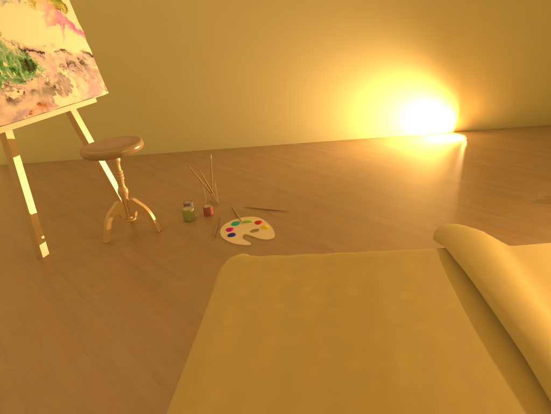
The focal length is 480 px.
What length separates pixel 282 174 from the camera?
11.8 ft

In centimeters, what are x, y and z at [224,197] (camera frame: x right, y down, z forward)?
(-35, -7, 329)

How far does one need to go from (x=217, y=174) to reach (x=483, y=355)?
2896 mm

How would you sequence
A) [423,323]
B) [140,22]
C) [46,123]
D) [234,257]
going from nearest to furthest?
1. [423,323]
2. [234,257]
3. [140,22]
4. [46,123]

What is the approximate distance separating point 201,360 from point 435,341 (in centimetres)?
56

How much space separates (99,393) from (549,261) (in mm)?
1523

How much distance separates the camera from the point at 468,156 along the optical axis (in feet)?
11.6

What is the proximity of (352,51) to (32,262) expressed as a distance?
9.42 feet

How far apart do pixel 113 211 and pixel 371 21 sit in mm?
2539

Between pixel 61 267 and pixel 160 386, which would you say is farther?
pixel 61 267

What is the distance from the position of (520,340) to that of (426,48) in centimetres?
336

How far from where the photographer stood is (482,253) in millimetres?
1335

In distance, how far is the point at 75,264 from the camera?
8.47 feet

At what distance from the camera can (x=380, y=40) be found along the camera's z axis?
12.8 ft

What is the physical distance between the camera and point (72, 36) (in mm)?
3035

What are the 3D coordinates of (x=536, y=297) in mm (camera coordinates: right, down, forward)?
(654, 226, 1197)

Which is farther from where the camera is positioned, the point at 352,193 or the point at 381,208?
the point at 352,193

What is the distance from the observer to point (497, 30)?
12.5 ft

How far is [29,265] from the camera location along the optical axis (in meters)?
2.63

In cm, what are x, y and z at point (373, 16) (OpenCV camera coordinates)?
(79, -153, 385)

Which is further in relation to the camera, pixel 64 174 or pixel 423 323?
pixel 64 174

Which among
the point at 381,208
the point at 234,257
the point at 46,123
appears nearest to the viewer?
the point at 234,257

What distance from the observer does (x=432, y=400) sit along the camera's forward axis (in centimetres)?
97
